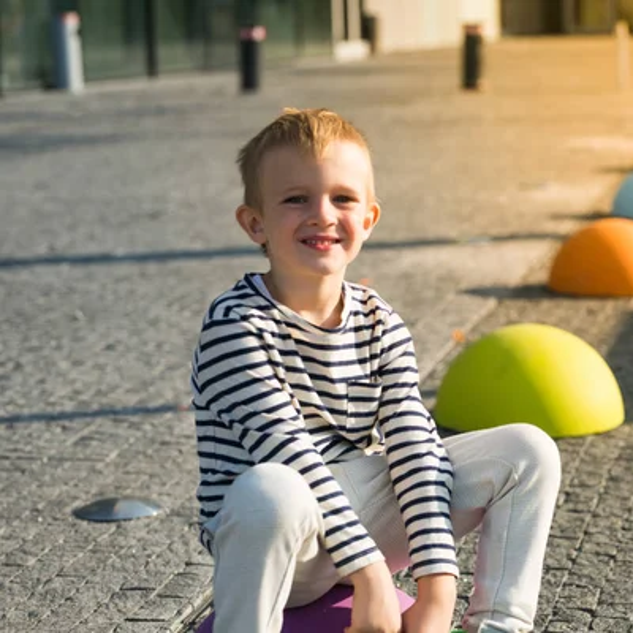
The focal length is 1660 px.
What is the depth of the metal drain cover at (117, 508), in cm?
498.8
